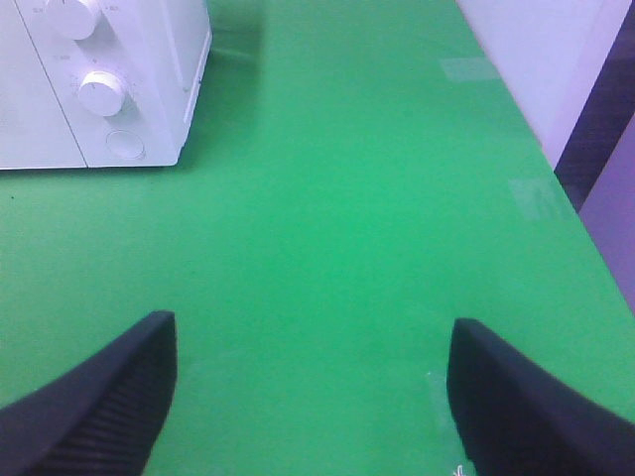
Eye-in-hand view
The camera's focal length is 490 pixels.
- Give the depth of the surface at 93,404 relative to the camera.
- approximately 7.9 cm
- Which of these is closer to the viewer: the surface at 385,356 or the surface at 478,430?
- the surface at 478,430
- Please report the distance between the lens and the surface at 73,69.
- approximately 43.1 cm
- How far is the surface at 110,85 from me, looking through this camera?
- approximately 42.9 cm
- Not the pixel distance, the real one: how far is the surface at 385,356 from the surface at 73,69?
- approximately 35.6 cm
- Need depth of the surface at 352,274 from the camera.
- approximately 44.5 cm
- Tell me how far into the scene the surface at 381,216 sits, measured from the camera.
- approximately 49.2 cm
